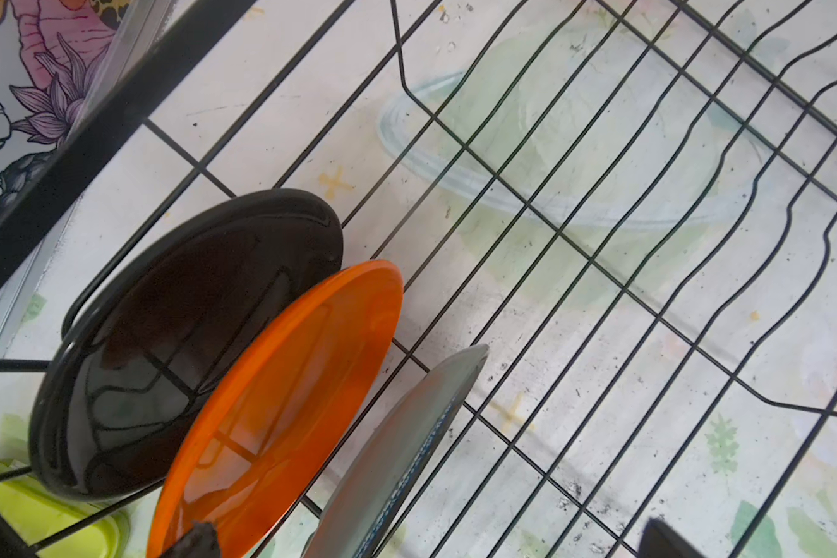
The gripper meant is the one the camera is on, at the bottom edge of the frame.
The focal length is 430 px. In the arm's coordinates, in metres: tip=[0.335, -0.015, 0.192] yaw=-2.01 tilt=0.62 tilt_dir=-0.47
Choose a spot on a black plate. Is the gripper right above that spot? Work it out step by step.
Black plate: at (158, 337)
Where the gripper would land: (420, 440)
Gap right in the image ~ -0.097 m
Gap up in the image ~ 0.051 m
Image right, in the arm's axes = (cos(yaw), sin(yaw)) = (cos(-2.01), sin(-2.01)) = (-0.425, -0.905)
Image up, in the arm's axes = (-sin(yaw), cos(yaw)) = (0.905, -0.425)
Move = gap right * image right + gap up * image up = -0.097 * (-0.425, -0.905) + 0.051 * (0.905, -0.425) = (0.087, 0.066) m
Target = tip + move = (0.335, -0.015) + (0.087, 0.066) = (0.422, 0.051) m
Distance to move = sqrt(0.087**2 + 0.066**2) = 0.109 m
Lined up (within 0.02 m)? 0.109 >= 0.02, so no
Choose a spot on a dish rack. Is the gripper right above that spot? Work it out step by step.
Dish rack: at (815, 139)
Where the gripper would land: (420, 440)
Gap right in the image ~ 0.271 m
Gap up in the image ~ 0.187 m
Image right, in the arm's axes = (cos(yaw), sin(yaw)) = (cos(-2.01), sin(-2.01)) = (-0.425, -0.905)
Image up, in the arm's axes = (-sin(yaw), cos(yaw)) = (0.905, -0.425)
Move = gap right * image right + gap up * image up = 0.271 * (-0.425, -0.905) + 0.187 * (0.905, -0.425) = (0.054, -0.325) m
Target = tip + move = (0.335, -0.015) + (0.054, -0.325) = (0.389, -0.340) m
Distance to move = sqrt(0.054**2 + (-0.325)**2) = 0.329 m
Lined up (within 0.02 m)? 0.329 >= 0.02, so no
